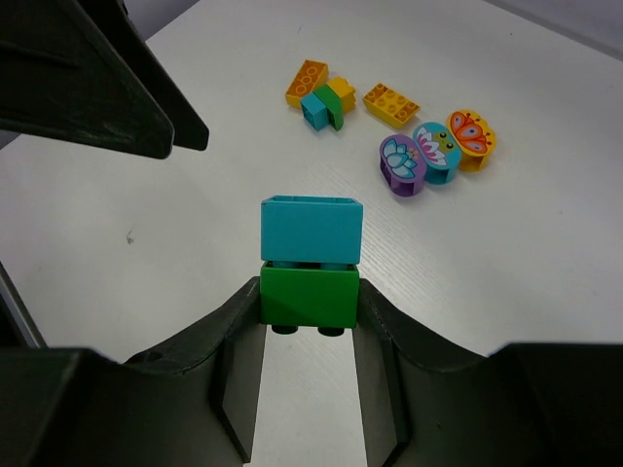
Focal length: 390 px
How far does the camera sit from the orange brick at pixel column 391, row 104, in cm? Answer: I'd estimate 44.5 cm.
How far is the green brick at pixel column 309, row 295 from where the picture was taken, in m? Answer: Somewhere near 0.123 m.
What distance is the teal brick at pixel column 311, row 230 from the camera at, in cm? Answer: Close to 12.0 cm.
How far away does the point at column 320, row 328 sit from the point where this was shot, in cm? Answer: Roughly 12.9 cm.
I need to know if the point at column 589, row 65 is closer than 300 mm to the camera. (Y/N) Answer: N.
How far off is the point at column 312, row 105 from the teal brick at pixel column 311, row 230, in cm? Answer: That's roughly 36.3 cm.
